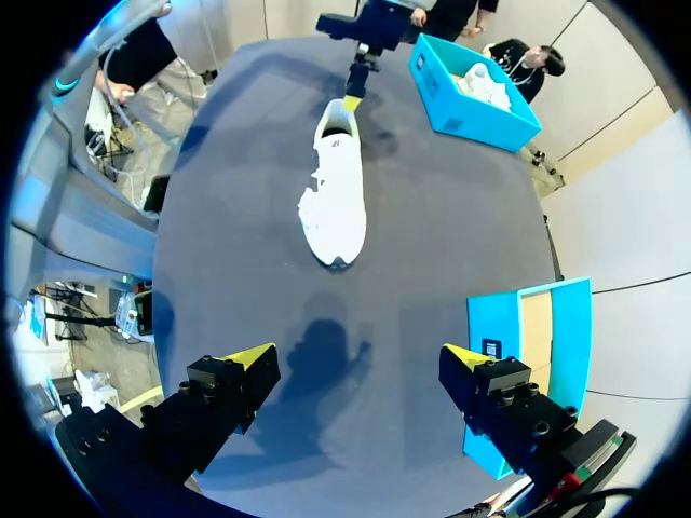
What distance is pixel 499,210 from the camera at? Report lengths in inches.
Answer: approximately 18.2 inches
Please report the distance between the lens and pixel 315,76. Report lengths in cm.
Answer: approximately 47.3 centimeters
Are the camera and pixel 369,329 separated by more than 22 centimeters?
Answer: yes
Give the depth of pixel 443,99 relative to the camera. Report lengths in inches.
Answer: approximately 15.9 inches
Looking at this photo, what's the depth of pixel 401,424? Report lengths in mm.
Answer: approximately 349 millimeters
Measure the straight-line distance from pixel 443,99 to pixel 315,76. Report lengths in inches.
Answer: approximately 14.3 inches
